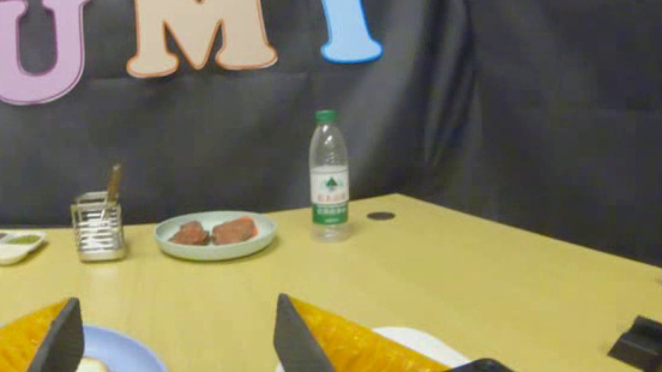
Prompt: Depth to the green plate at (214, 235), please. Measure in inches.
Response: 24.9

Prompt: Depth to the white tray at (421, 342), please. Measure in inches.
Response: 12.4

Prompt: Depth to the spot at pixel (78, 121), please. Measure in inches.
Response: 29.0

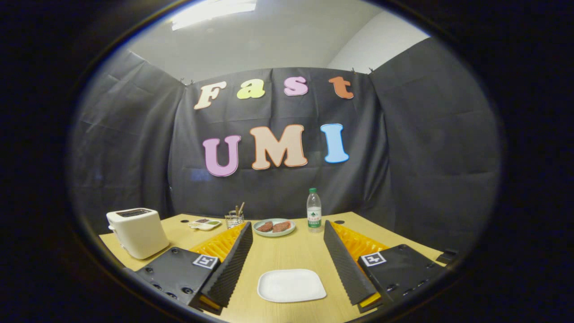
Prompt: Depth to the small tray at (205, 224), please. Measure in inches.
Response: 26.1

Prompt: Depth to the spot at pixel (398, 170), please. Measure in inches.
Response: 34.1

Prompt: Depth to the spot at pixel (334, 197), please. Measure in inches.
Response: 36.5

